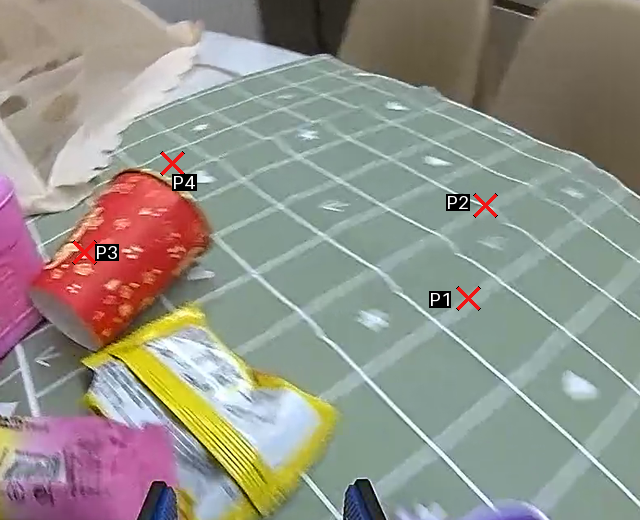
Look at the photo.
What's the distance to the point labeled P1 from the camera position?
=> 0.24 metres
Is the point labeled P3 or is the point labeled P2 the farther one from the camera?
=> the point labeled P2
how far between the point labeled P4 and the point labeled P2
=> 0.24 metres
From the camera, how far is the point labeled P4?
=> 0.39 metres
